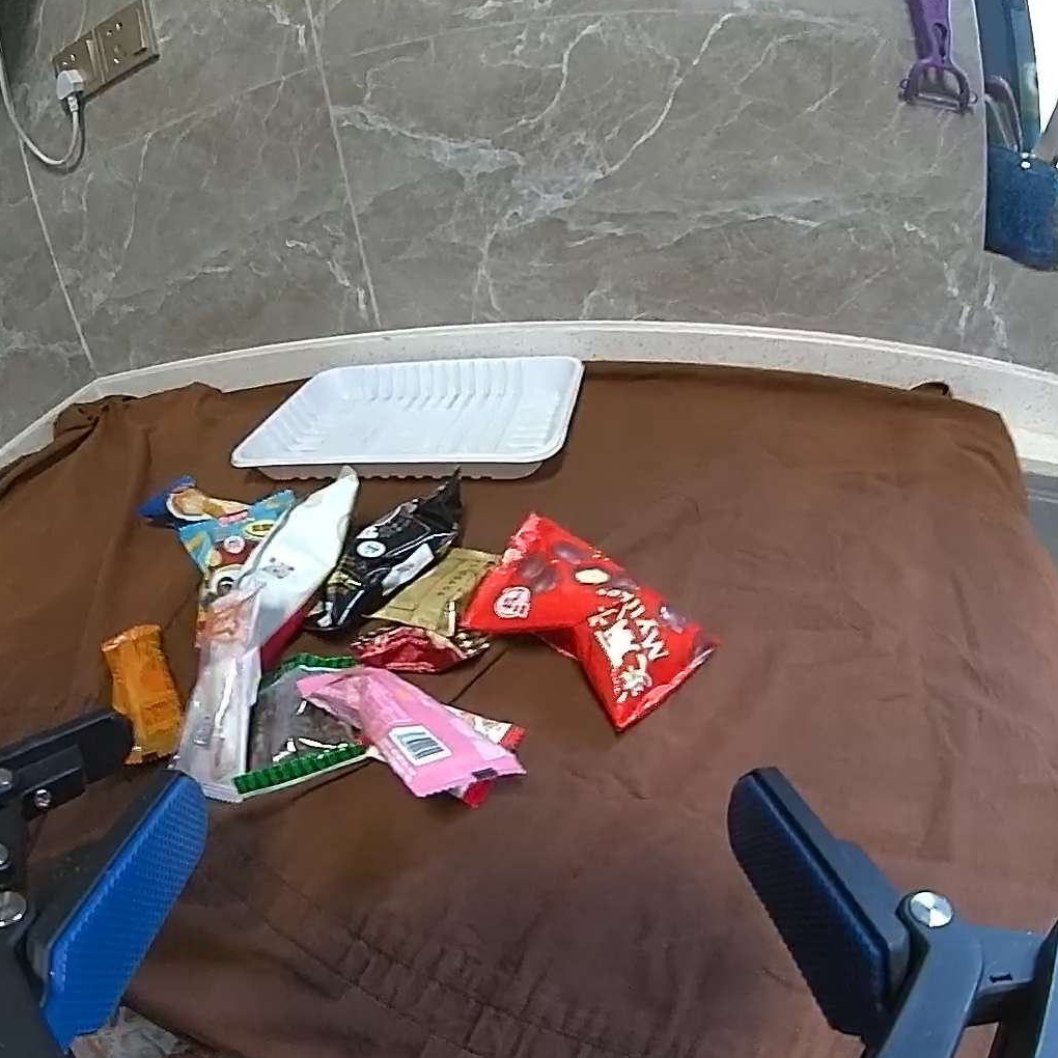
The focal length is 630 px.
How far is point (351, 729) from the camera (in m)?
0.279
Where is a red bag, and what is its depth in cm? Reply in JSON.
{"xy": [587, 615], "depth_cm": 28.8}
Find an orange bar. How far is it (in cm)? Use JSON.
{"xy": [143, 688], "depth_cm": 32.9}
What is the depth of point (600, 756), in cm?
26.5
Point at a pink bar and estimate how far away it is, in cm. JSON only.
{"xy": [416, 729], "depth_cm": 25.1}
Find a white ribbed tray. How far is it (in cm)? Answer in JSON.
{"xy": [411, 418], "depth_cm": 57.6}
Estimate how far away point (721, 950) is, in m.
0.185
